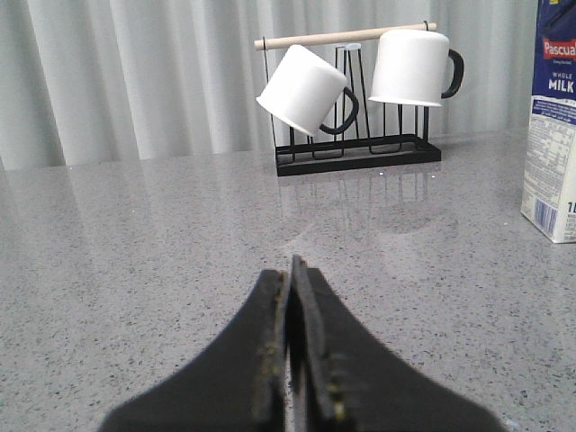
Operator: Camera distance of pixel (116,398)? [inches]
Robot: 9.4 in
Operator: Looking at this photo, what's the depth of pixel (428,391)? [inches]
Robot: 2.5 in
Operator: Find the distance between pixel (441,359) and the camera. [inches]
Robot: 9.6 in
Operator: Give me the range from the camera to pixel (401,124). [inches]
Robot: 28.3 in
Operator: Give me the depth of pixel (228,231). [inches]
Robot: 17.4 in
